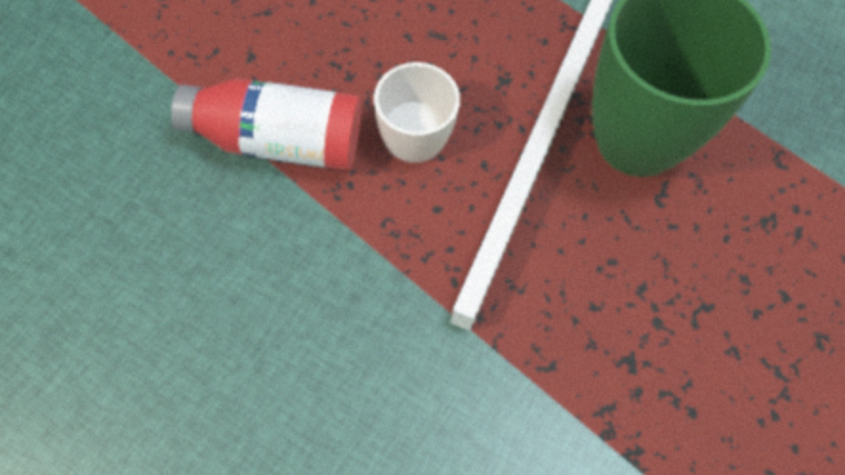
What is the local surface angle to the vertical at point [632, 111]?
3°
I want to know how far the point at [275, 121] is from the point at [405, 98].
4 inches
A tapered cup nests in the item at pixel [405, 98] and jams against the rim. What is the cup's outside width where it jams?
2 inches
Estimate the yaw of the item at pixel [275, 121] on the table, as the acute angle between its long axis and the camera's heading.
86°
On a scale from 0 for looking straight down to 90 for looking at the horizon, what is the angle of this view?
24°
